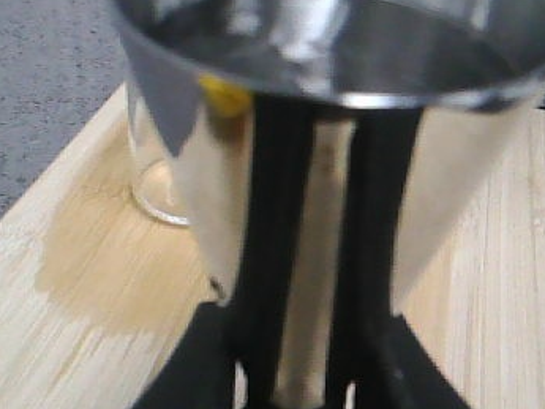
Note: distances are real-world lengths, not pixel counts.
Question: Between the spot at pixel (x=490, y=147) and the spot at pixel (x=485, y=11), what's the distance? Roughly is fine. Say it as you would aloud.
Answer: Three centimetres

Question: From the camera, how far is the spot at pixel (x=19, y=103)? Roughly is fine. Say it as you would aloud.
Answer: Thirty-six centimetres

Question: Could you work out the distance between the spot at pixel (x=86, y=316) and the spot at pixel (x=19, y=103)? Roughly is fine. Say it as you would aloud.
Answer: Sixteen centimetres

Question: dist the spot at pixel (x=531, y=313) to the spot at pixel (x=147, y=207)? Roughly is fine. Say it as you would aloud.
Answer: Thirteen centimetres

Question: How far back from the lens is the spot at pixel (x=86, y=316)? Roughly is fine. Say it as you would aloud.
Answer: Twenty-four centimetres

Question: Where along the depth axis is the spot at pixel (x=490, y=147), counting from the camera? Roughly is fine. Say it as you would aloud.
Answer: Seven centimetres

